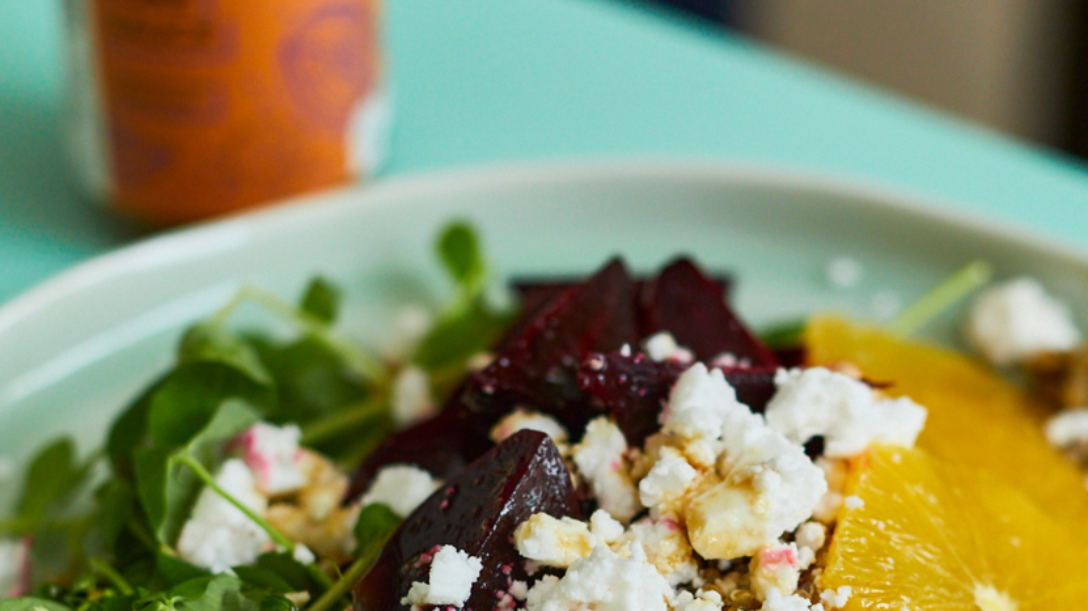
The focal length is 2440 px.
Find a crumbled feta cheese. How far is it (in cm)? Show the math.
Position in the image: (841, 411)
Edge pixels: (770, 401), (922, 427)
Size in pixels = √((922 − 770)² + (427 − 401)²) = 154 px
Actual size ≈ 2.5 cm
Depth = focal length × actual size / size in pixels = 2440 × 2.5 / 154 = 39.6 cm
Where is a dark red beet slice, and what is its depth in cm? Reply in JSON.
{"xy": [475, 534], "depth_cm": 38.5}
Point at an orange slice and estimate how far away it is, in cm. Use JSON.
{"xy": [990, 568], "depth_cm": 40.5}
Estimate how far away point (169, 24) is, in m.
0.484
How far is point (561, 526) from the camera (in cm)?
38.3
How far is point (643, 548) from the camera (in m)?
0.384
